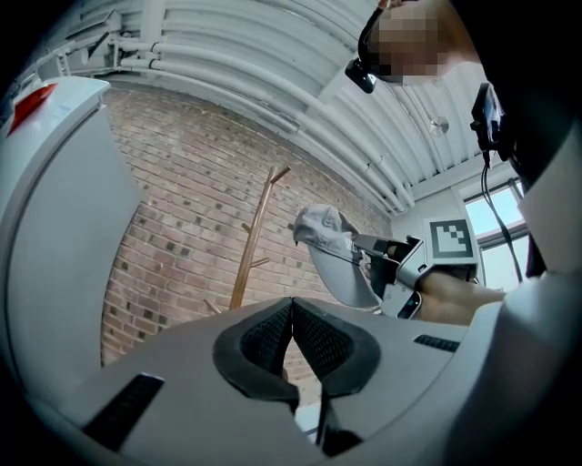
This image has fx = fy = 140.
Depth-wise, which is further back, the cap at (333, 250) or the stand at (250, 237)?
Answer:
The stand is further away.
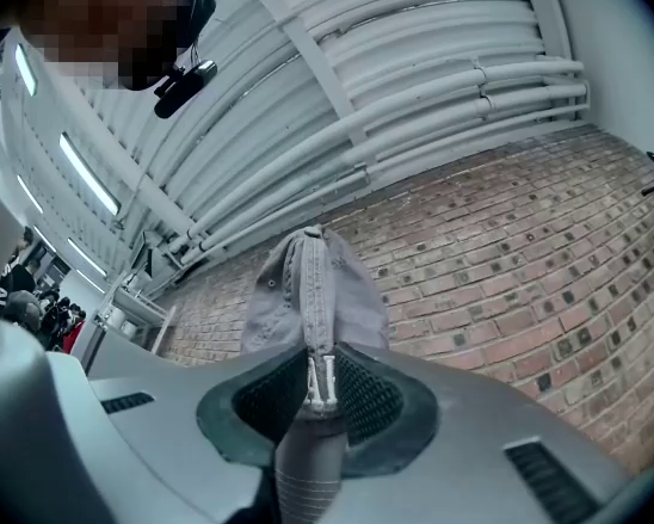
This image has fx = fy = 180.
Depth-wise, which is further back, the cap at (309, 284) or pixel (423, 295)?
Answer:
Pixel (423, 295) is further away.
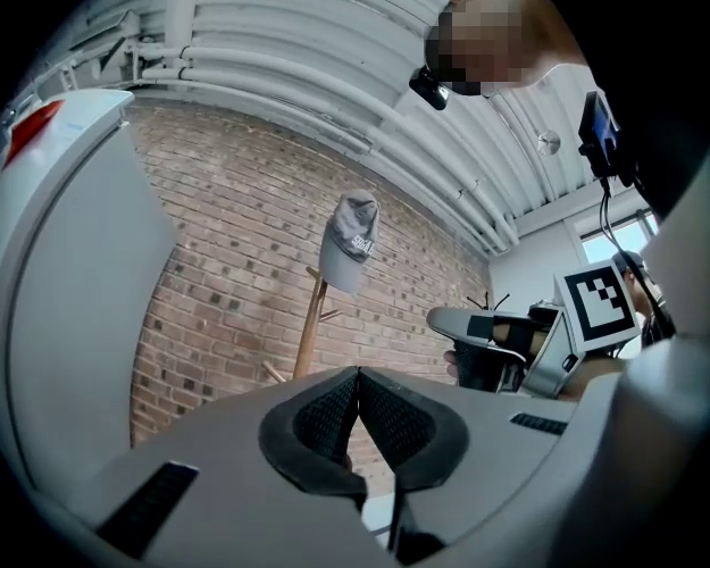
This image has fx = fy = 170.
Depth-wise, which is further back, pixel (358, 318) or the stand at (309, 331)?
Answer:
Pixel (358, 318) is further away.
